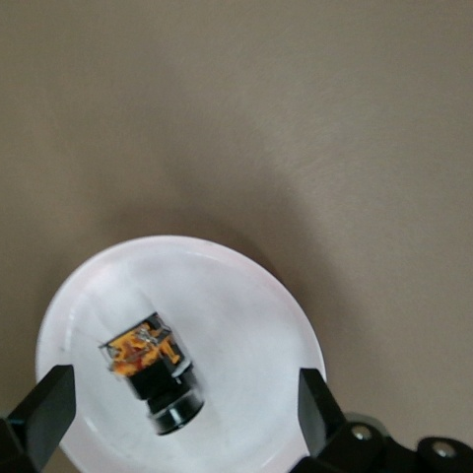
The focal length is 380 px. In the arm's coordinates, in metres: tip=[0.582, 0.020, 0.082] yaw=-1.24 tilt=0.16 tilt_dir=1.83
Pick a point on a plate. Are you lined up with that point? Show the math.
Plate: pixel (233, 296)
Going straight down, the gripper lands at: (216, 320)
Gap right in the image ≈ 0.011 m
Gap up in the image ≈ 0.015 m
Image right, in the arm's axes = (cos(yaw), sin(yaw)) = (cos(-1.24), sin(-1.24)) = (0.325, -0.946)
Image up, in the arm's axes = (-sin(yaw), cos(yaw)) = (0.946, 0.325)
Move = gap right · image right + gap up · image up = 0.011 · (0.325, -0.946) + 0.015 · (0.946, 0.325) = (0.018, -0.006) m
Goal = tip + move = (0.582, 0.020) + (0.018, -0.006) = (0.600, 0.014) m
Distance to move = √(0.018² + (-0.006)²) = 0.019 m
Lined up (within 0.02 m)? 0.019 < 0.02, so yes
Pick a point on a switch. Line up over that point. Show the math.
Switch: pixel (153, 371)
Going straight down, the gripper lands at: (216, 320)
Gap right in the image ≈ -0.034 m
Gap up in the image ≈ -0.025 m
Image right, in the arm's axes = (cos(yaw), sin(yaw)) = (cos(-1.24), sin(-1.24)) = (0.325, -0.946)
Image up, in the arm's axes = (-sin(yaw), cos(yaw)) = (0.946, 0.325)
Move = gap right · image right + gap up · image up = -0.034 · (0.325, -0.946) + (-0.025) · (0.946, 0.325) = (-0.035, 0.024) m
Goal = tip + move = (0.582, 0.020) + (-0.035, 0.024) = (0.547, 0.044) m
Distance to move = √((-0.035)² + 0.024²) = 0.042 m
Lined up before the move (within 0.02 m)? 0.042 ≥ 0.02, so no
